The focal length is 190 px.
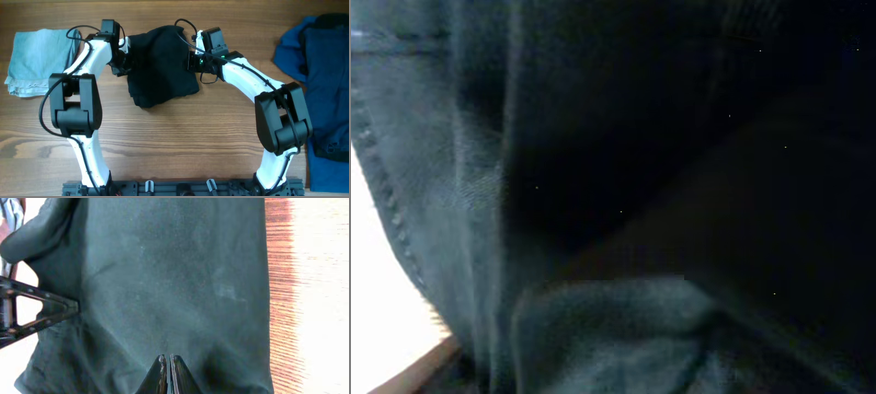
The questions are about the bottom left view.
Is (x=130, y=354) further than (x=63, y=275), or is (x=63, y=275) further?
(x=63, y=275)

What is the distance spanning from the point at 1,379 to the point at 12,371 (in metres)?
0.06

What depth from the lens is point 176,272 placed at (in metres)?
0.16

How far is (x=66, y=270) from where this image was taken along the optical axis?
0.774 feet

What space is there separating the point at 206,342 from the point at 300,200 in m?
0.12

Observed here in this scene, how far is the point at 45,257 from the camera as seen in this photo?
24.3cm

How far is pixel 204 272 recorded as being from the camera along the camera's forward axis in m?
0.15

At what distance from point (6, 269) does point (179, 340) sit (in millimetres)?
391

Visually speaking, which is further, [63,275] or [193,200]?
[63,275]

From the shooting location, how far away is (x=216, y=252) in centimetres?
14.4

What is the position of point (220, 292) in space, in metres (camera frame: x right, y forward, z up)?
(0.035, 0.142, 0.002)

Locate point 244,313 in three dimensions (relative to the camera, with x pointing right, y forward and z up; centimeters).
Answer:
(5.0, 13.4, -1.3)

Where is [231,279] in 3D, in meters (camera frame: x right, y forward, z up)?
(0.042, 0.139, 0.012)

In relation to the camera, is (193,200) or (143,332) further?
(143,332)

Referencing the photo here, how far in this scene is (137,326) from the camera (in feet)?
0.58

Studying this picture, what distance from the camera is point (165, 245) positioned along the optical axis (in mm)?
166

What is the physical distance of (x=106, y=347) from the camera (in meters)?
0.20

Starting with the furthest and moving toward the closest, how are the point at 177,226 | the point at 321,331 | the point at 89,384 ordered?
the point at 89,384 → the point at 177,226 → the point at 321,331

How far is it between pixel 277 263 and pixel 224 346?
6.9 centimetres

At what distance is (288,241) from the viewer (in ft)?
0.40

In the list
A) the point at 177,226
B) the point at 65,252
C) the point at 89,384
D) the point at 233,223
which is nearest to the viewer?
the point at 233,223

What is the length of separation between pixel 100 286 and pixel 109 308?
0.095 ft

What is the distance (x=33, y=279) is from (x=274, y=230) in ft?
1.18
